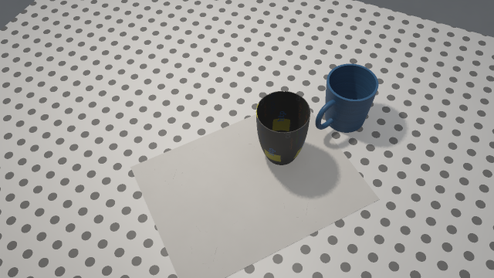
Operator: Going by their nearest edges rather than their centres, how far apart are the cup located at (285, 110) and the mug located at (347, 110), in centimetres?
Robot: 2.3 cm
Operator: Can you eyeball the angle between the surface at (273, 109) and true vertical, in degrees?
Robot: 3°
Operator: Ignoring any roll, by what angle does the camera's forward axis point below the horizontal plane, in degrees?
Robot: 54°
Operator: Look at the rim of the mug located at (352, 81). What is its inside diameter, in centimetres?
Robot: 8.1 cm
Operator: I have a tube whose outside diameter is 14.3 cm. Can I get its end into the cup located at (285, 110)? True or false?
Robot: false
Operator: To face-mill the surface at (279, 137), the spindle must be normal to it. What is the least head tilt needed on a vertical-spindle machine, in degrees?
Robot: 89°
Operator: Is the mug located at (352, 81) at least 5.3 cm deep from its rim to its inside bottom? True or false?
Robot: true
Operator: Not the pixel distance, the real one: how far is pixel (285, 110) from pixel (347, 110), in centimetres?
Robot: 10.8 cm
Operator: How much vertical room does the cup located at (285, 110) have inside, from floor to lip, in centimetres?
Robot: 11.5 cm
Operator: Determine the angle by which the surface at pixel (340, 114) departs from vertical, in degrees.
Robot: 5°
